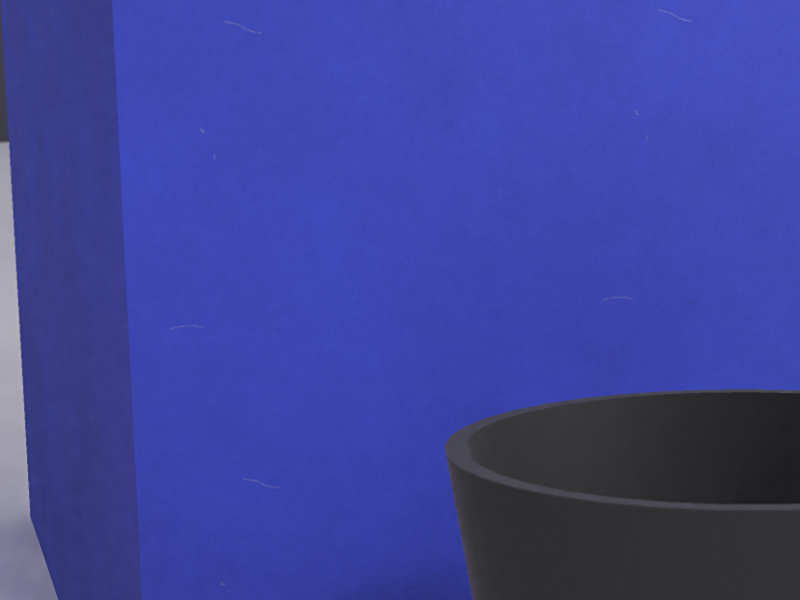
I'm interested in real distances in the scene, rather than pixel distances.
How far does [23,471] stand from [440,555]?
38.0cm

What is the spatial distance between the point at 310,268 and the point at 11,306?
883 millimetres

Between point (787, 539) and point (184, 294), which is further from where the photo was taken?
point (184, 294)

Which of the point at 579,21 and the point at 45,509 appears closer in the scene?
the point at 579,21

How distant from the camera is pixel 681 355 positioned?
35.1 centimetres

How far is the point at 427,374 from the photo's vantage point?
338 millimetres

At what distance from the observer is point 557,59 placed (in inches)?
13.31

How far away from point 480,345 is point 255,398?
0.136 ft

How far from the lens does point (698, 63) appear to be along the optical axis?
345mm

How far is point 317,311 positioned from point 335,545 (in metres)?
0.042

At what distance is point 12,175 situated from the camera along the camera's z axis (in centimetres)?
60.1

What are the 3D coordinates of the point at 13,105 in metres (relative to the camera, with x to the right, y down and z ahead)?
(-0.117, -0.059, 0.575)

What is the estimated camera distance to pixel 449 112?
0.334 metres

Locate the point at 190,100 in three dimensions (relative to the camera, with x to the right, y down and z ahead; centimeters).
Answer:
(-3.5, -3.4, 32.2)

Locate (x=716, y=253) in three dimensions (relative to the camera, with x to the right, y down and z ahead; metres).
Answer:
(0.058, -0.009, 0.350)

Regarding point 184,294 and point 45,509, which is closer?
point 184,294

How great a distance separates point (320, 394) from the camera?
13.13 inches

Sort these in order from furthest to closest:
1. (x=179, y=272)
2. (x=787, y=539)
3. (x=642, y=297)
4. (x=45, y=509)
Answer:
(x=45, y=509) → (x=642, y=297) → (x=179, y=272) → (x=787, y=539)

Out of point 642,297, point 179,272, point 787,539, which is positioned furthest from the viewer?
point 642,297

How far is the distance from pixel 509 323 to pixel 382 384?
26 mm

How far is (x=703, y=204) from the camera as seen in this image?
1.143 ft

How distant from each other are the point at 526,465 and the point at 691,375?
0.179 ft

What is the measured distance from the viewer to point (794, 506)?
0.242 meters
